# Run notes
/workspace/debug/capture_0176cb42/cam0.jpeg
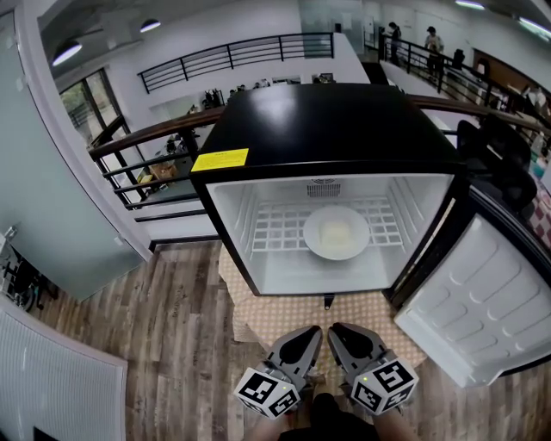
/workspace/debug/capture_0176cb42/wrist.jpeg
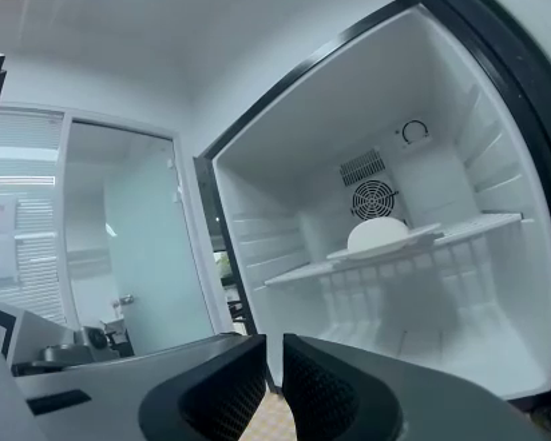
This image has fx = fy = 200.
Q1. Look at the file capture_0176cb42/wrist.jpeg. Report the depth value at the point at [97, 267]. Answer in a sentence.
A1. Relative to the camera, the point at [97, 267] sits at a depth of 99 centimeters.

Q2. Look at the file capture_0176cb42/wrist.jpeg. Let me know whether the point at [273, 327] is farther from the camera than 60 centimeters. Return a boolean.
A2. false

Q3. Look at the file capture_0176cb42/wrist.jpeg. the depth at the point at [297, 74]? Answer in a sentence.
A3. The depth at the point at [297, 74] is 23 centimeters.

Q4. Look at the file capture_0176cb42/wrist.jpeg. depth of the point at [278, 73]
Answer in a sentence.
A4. In camera coordinates, the point at [278, 73] has a depth of 130 centimeters.

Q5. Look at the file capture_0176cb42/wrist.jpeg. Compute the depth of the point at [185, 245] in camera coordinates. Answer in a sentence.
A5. Measured from the camera, the point at [185, 245] is 152 centimeters away.

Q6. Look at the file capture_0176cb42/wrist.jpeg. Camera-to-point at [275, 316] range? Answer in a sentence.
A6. Measured from the camera, the point at [275, 316] is 33 centimeters away.

